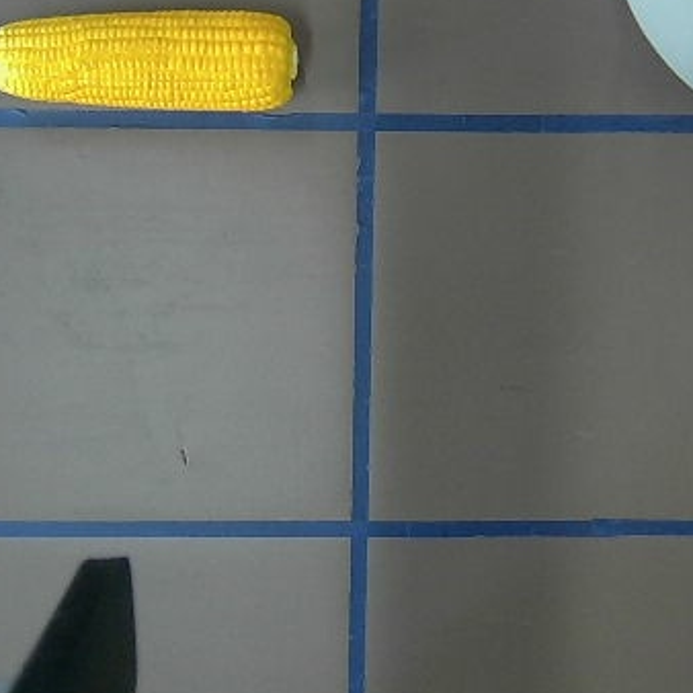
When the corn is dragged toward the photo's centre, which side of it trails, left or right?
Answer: left
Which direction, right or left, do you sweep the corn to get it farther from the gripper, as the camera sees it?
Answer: left
